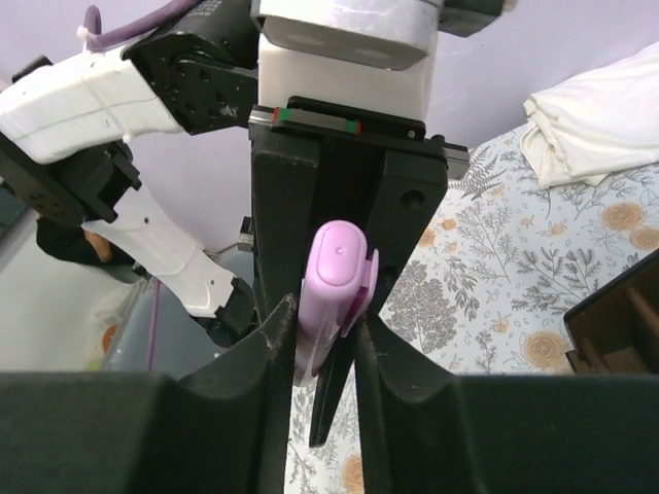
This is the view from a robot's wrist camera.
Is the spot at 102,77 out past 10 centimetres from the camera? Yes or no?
yes
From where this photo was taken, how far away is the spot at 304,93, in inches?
5.3 inches
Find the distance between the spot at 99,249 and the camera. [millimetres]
1837 millimetres
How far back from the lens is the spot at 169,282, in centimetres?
48.7 centimetres
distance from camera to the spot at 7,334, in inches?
77.5 inches
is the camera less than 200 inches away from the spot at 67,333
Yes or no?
yes
